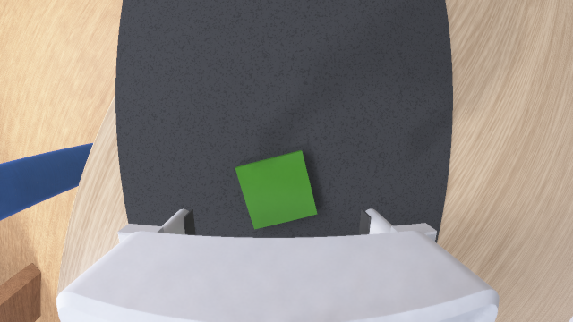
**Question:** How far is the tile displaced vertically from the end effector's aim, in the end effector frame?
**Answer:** up: 1.4 centimeters

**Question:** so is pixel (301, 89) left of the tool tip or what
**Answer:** no

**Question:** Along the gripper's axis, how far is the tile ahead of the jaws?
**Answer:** 3.9 centimeters

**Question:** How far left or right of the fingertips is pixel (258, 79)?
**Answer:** left: 1.4 centimeters

